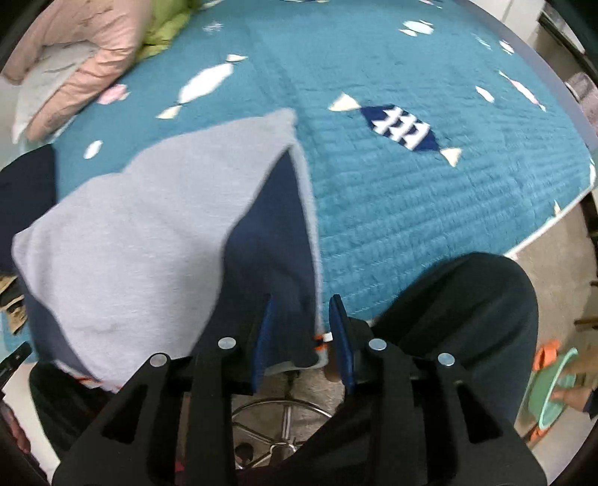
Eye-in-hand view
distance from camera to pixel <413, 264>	0.21m
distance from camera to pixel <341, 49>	0.28m
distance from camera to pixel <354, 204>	0.22m
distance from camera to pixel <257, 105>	0.25m
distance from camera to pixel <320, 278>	0.21m
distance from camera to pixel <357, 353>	0.07m
